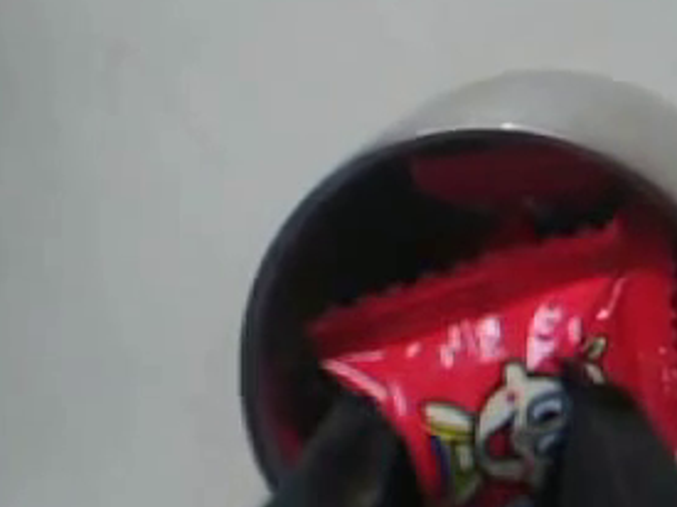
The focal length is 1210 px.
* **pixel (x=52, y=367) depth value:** 26.5 centimeters
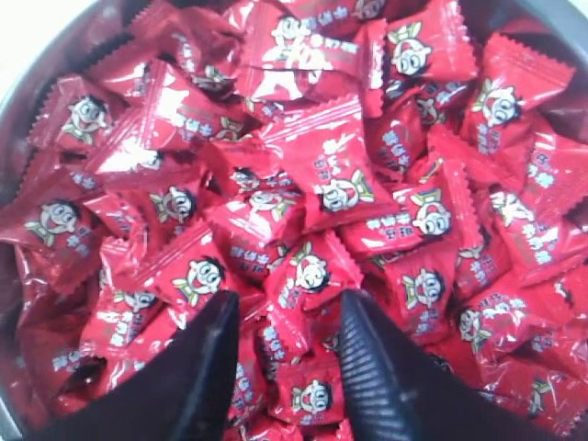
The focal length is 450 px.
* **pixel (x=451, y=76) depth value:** 13.6 centimeters
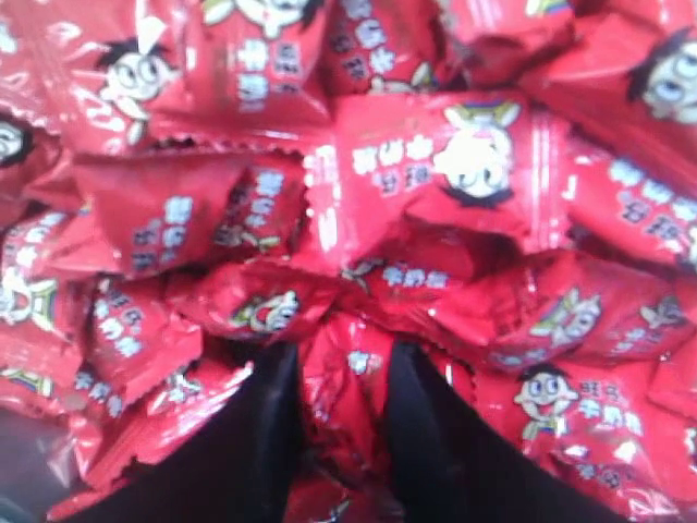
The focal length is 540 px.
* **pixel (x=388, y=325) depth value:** 11.3 centimeters
